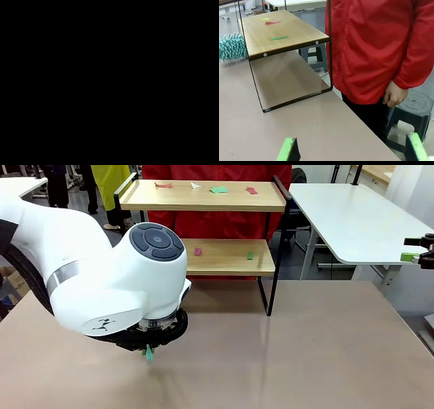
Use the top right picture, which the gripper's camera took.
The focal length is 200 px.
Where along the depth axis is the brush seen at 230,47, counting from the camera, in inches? Somewhere near 28.4 inches.
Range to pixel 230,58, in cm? I'd estimate 75.3 centimetres.
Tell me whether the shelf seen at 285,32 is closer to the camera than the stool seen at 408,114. yes
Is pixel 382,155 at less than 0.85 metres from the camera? yes
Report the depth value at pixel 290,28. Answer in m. Estimated at 0.569 metres.
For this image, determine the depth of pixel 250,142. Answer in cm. It's about 42.4 centimetres away.
